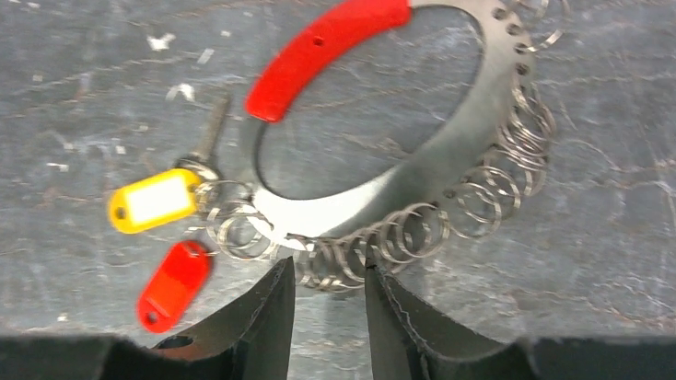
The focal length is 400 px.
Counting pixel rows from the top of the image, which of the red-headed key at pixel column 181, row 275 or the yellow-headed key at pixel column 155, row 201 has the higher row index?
The red-headed key
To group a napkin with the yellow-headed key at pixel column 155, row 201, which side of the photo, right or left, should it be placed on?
Left
